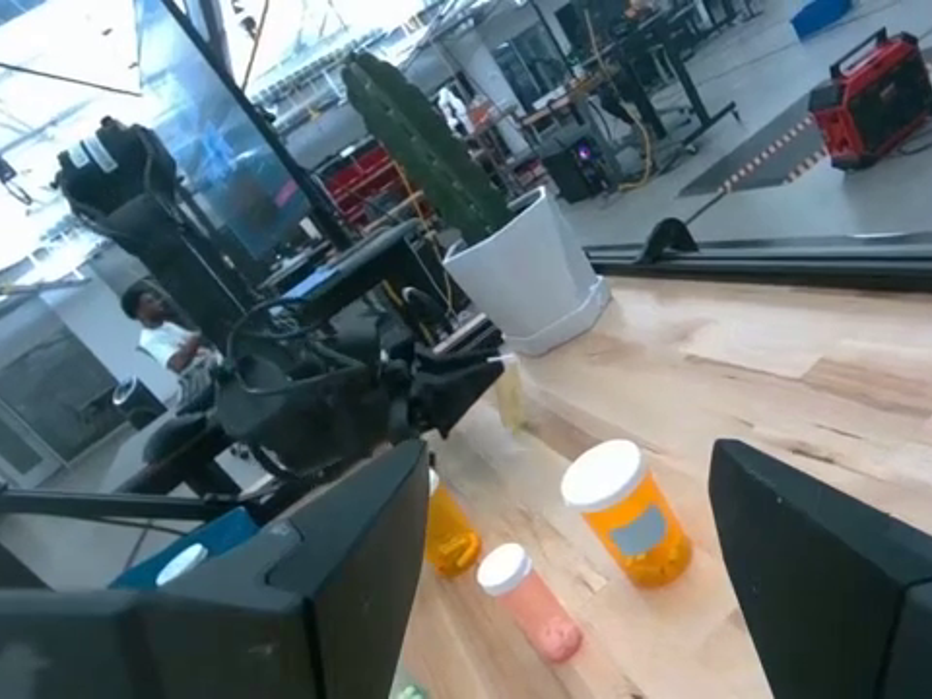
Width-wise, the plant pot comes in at 12.4 cm.
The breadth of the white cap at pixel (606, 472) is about 4.5 cm.
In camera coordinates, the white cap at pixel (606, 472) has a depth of 31.4 cm.
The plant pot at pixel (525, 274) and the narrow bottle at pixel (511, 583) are 39.9 cm apart.
